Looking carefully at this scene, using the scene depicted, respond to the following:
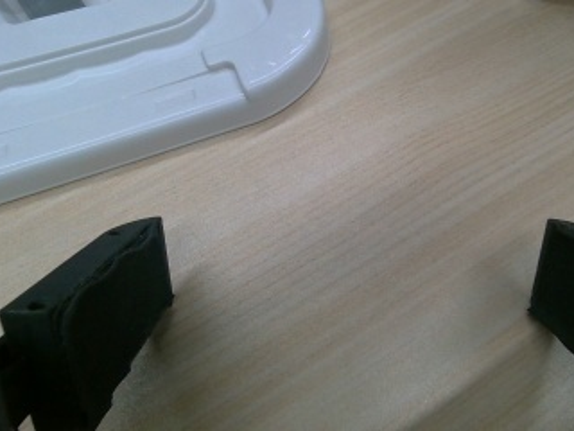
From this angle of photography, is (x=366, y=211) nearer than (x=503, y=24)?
Yes

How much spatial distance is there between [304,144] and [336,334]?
0.186ft

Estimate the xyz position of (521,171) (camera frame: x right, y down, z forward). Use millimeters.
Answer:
(69, -13, 109)

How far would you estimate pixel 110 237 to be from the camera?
7.7 cm

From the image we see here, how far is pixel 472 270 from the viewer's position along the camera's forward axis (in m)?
0.097

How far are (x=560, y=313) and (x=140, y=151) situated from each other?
113mm

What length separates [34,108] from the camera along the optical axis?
121mm

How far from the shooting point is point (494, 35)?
5.31 inches

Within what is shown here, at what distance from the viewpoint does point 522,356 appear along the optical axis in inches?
3.44

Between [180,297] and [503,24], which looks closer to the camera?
[180,297]

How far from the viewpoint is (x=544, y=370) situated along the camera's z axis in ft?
0.281

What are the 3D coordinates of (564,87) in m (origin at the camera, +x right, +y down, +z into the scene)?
(0.093, -0.043, 0.122)

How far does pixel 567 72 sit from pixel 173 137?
0.132m

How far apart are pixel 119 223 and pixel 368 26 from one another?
4.29 inches

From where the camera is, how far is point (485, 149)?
0.372 feet

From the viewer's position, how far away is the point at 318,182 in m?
0.112

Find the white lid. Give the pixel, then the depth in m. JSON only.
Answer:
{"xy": [115, 81], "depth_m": 0.124}

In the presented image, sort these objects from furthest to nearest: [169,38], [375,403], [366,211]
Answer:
[169,38], [366,211], [375,403]
